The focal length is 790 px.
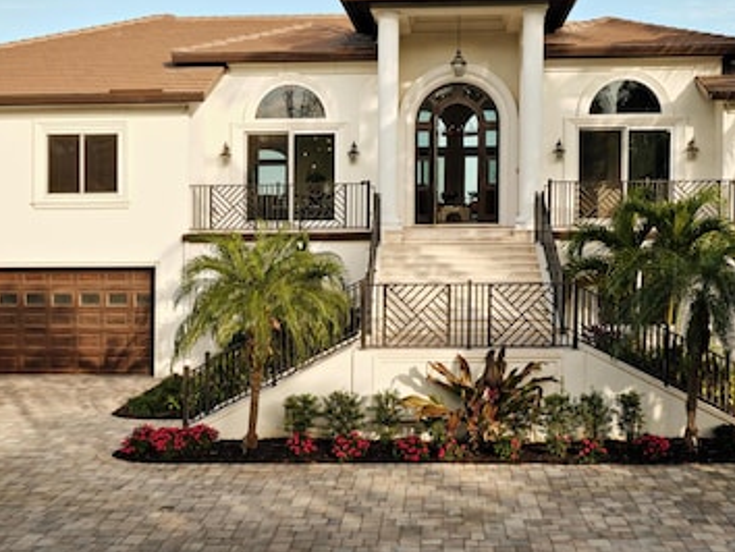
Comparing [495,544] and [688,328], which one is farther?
[688,328]

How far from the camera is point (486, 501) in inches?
347

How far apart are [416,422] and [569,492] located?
2581 millimetres

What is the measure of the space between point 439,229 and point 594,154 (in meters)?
4.02

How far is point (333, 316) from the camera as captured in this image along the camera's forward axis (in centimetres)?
1038

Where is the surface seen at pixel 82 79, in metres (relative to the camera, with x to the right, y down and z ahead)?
(-6.04, -4.16, 16.55)

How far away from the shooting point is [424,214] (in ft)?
57.7

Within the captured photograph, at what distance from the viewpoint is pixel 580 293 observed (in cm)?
1319

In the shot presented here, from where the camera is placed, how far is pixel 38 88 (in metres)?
16.1

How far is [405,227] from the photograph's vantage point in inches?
644

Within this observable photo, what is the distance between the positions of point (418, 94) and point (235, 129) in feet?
13.3

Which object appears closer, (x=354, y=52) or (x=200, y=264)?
(x=200, y=264)

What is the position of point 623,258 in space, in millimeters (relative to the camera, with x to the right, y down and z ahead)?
(3436, -246, 10660)

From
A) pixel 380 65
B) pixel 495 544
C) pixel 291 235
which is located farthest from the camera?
pixel 380 65

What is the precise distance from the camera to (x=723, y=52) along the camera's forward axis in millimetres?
16397

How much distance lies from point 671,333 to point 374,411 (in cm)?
425

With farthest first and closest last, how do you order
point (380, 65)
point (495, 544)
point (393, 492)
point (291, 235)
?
point (380, 65)
point (291, 235)
point (393, 492)
point (495, 544)

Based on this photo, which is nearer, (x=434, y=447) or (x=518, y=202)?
(x=434, y=447)

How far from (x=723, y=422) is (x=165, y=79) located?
12.2m

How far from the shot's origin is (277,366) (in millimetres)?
11506

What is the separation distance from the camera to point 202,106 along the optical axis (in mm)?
16794

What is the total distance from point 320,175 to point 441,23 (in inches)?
161

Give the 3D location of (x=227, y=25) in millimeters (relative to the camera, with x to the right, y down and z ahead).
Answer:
(-3811, -6812, 21246)
